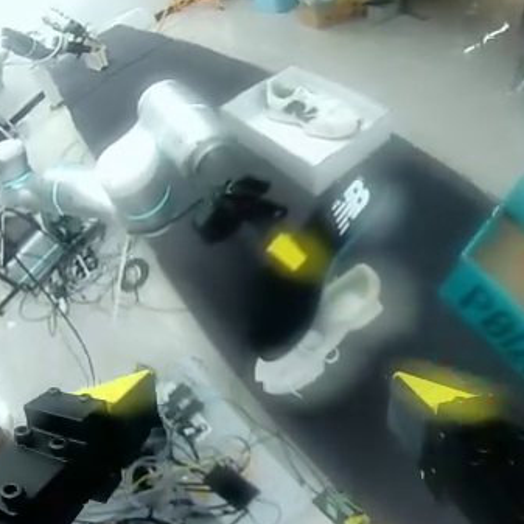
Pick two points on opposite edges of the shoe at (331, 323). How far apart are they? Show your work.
Real size ≈ 27.6 cm
Opposite edges: (267, 392), (377, 275)
Size in the image = √((377 - 267)² + (392 - 275)²) = 161 px
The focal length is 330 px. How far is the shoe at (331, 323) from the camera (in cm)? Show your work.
Distance = focal length × real size / size in the image = 330 × 27.6 / 161 = 56.6 cm
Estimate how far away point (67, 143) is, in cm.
256.7
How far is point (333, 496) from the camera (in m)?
1.033
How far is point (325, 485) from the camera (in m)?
1.059
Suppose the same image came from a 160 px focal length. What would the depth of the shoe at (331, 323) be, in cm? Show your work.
Distance = focal length × real size / size in the image = 160 × 27.6 / 161 = 27.4 cm
